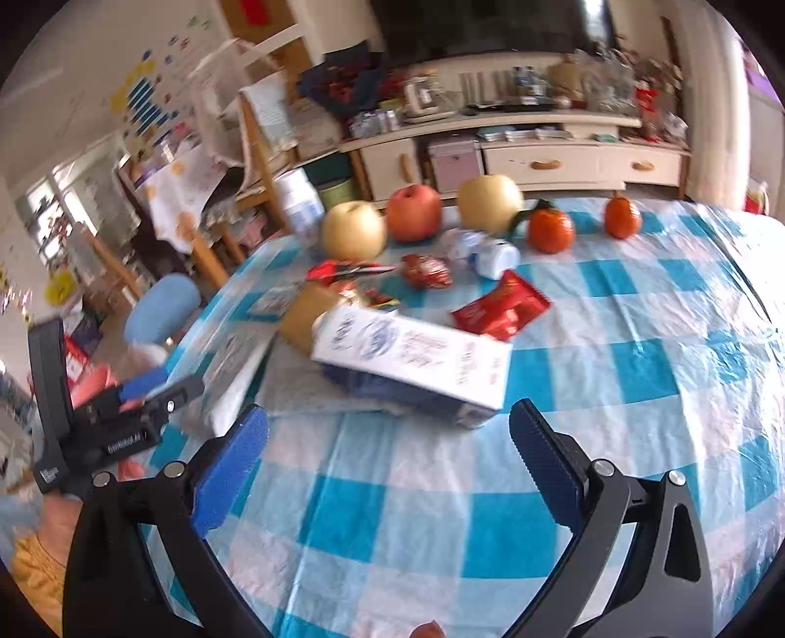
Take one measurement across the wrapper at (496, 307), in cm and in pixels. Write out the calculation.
True span ≈ 4.0 cm
Edges: (486, 293), (516, 332)
Apparent span = √((516 - 486)² + (332 - 293)²) = 49 px
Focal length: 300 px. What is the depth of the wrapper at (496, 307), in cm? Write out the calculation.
Depth = focal length × true span / apparent span = 300 × 4.0 / 49 = 24.5 cm
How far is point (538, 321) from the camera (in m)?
0.236
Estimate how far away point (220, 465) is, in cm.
7.1
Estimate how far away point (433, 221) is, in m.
0.357
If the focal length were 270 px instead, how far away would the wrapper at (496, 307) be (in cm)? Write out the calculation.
Depth = focal length × true span / apparent span = 270 × 4.0 / 49 = 22.0 cm
